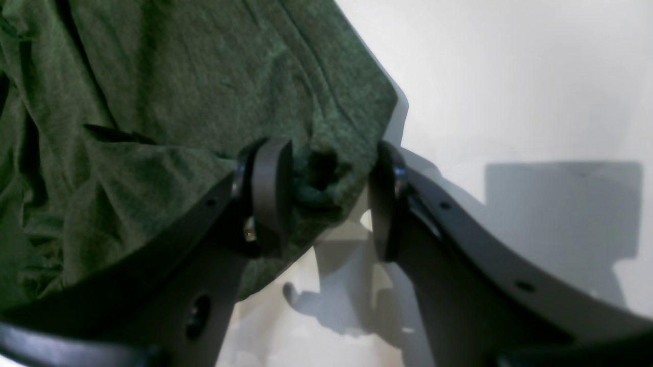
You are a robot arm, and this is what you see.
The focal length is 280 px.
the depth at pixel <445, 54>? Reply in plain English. Close to 9.9 cm.
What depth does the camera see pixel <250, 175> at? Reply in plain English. 8.5 cm from the camera.
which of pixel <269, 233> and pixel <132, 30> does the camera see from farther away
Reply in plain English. pixel <132, 30>
